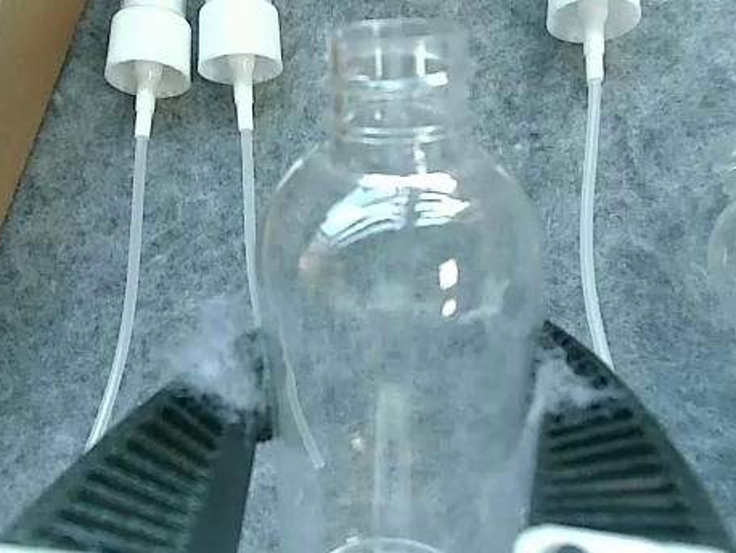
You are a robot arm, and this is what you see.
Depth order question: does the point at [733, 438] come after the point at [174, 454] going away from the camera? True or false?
true
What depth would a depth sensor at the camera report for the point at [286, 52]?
about 204 millimeters
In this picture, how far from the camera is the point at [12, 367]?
about 193 millimeters
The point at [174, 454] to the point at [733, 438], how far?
about 145 millimeters
